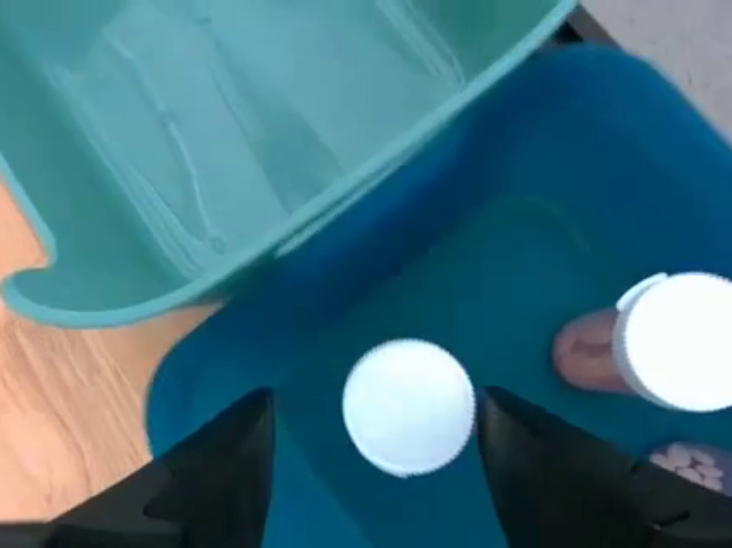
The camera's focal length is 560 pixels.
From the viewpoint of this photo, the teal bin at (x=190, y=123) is nineteen centimetres away.
